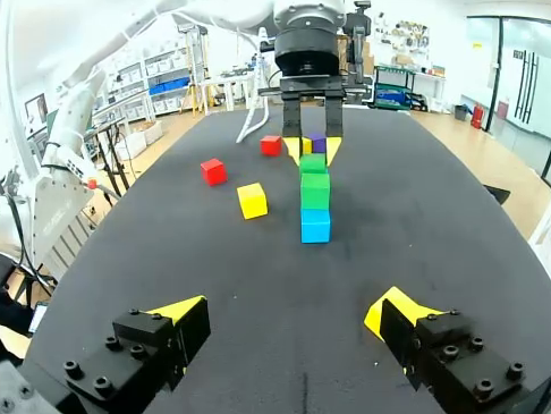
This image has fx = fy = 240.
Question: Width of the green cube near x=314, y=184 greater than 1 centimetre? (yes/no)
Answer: yes

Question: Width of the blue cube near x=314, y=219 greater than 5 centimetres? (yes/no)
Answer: no

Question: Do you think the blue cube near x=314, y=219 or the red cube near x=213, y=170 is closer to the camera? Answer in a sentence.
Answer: The blue cube is nearer the lens.

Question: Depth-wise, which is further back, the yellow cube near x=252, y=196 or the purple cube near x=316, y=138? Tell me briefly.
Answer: Probably the purple cube.

